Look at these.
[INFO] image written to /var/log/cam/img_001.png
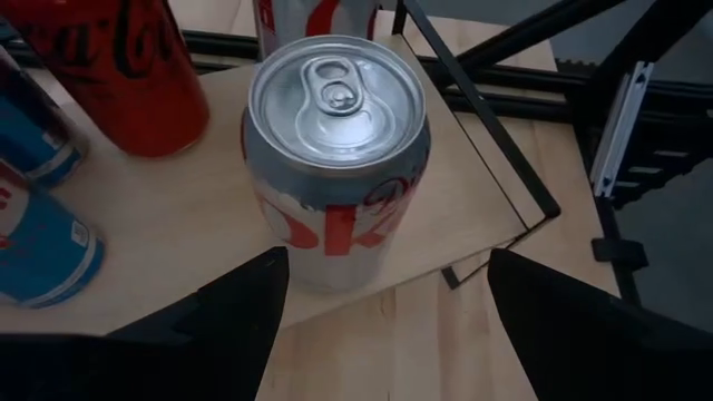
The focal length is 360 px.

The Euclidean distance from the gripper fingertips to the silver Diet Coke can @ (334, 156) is 3.8 centimetres.
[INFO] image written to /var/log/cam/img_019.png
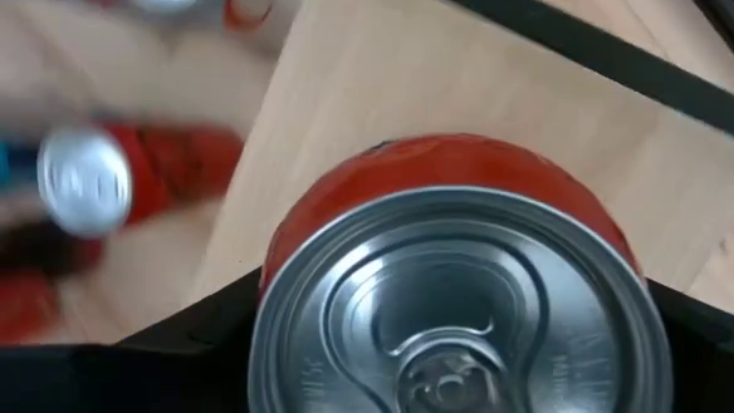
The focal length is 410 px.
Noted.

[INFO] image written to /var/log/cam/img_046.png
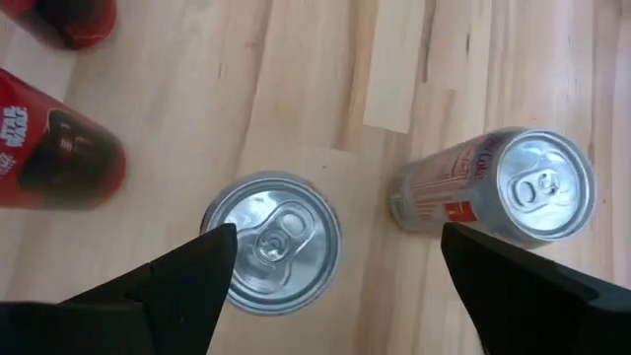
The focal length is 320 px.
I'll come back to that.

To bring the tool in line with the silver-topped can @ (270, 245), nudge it left.
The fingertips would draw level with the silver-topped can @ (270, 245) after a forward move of 1.4 centimetres.
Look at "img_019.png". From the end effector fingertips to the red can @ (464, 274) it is 4.4 centimetres.
